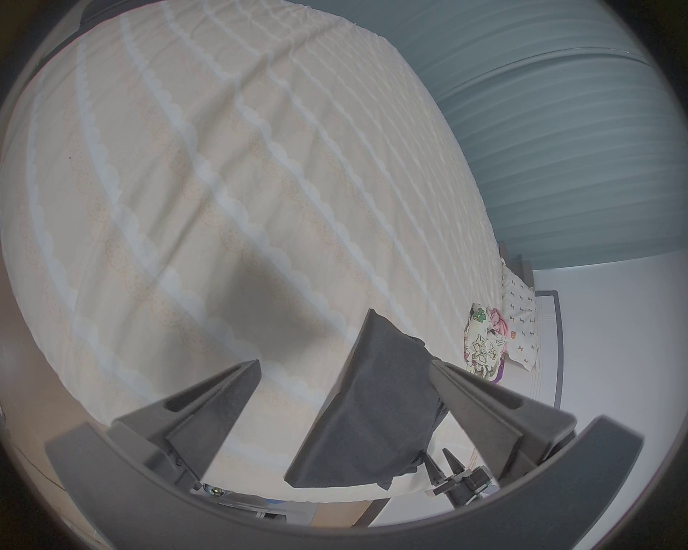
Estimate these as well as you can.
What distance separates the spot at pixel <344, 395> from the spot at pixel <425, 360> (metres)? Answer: It's about 0.162m.
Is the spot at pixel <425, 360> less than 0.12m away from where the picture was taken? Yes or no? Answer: no
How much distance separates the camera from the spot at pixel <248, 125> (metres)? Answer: Somewhere near 0.143m.
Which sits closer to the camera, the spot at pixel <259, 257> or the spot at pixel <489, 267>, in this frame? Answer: The nearer one is the spot at pixel <259, 257>.
